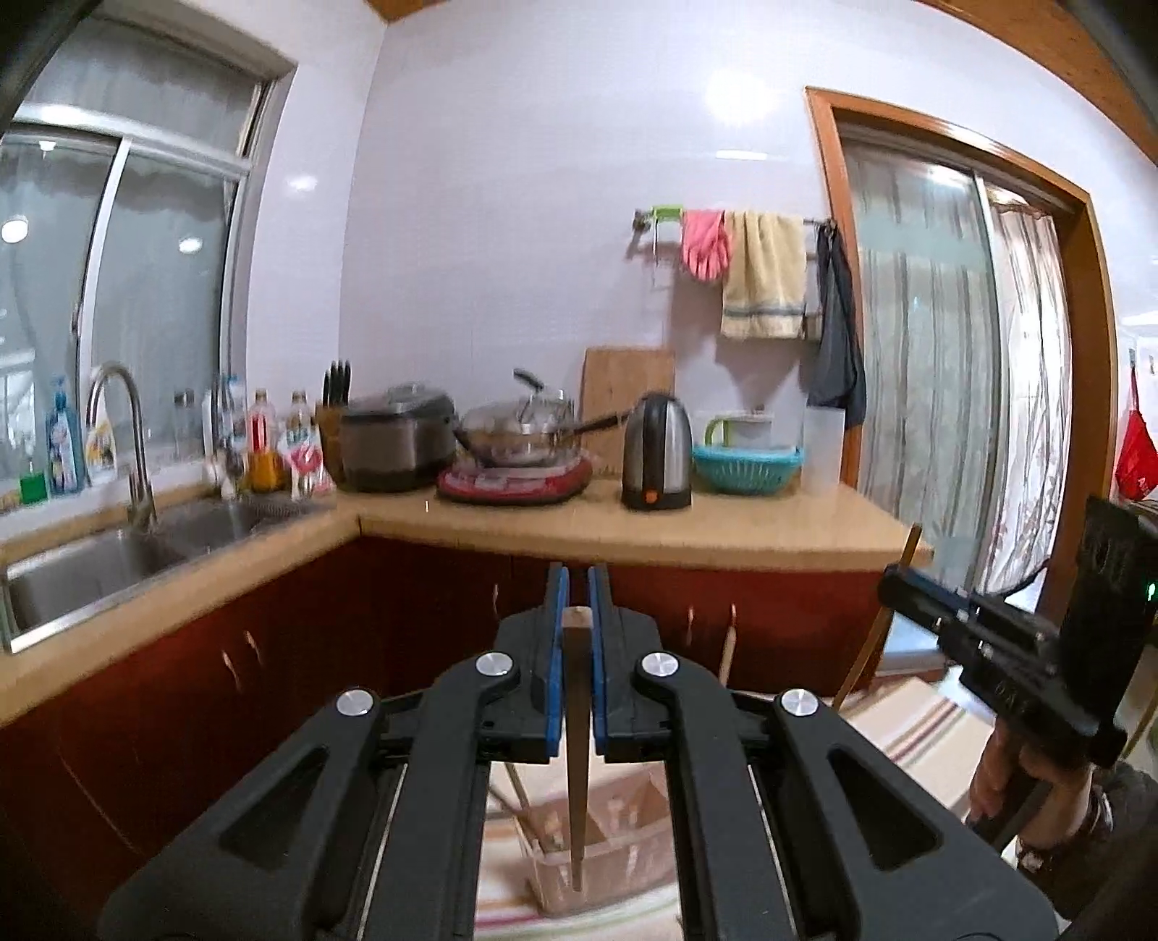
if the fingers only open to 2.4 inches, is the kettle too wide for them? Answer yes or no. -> Yes.
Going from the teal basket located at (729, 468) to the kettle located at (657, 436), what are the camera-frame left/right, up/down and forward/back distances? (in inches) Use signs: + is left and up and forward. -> [+7.4, +2.4, -5.0]
